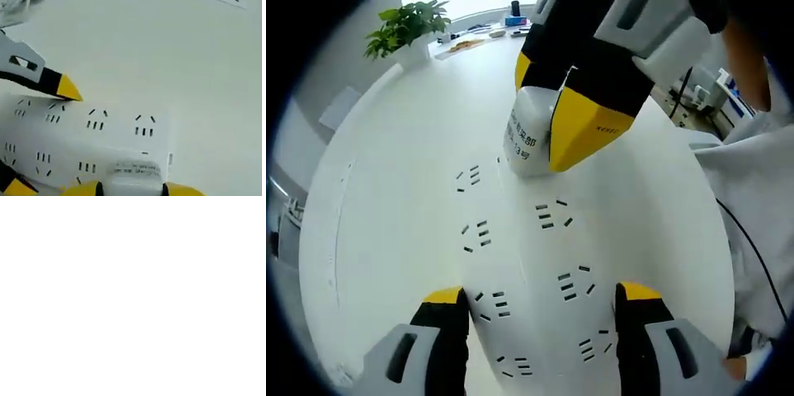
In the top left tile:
How far does the camera sit from the charger at 135,193?
[A] 91 mm
[B] 135 mm
[A] 91 mm

Please report the distance between the lens and the spot at pixel 246,100.
[A] 399 mm
[B] 281 mm
[C] 197 mm
[C] 197 mm

Work out how far the spot at pixel 246,100 is from the spot at pixel 172,149.
[A] 566 mm
[B] 54 mm
[C] 118 mm
[D] 259 mm
[C] 118 mm

